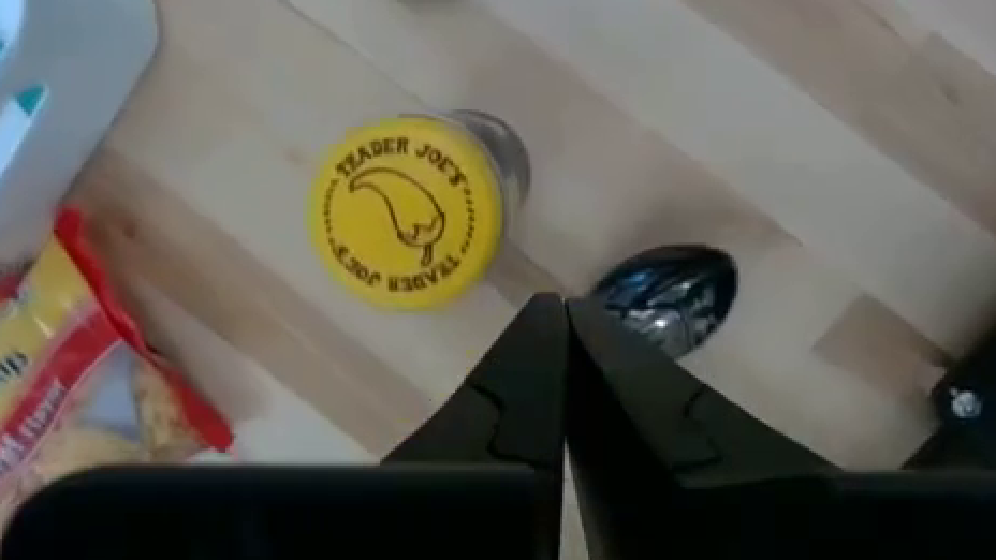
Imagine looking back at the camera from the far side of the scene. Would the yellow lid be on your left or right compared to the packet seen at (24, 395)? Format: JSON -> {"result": "left"}
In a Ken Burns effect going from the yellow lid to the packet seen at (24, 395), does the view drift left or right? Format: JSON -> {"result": "left"}
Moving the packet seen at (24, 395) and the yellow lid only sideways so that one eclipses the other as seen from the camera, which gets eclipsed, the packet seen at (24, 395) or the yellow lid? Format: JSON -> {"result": "the packet"}
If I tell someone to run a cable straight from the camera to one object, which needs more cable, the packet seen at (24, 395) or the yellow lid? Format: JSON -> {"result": "the packet"}
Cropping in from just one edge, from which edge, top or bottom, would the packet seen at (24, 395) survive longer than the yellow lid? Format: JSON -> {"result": "top"}
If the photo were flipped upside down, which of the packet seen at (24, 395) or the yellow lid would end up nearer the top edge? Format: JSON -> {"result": "the packet"}
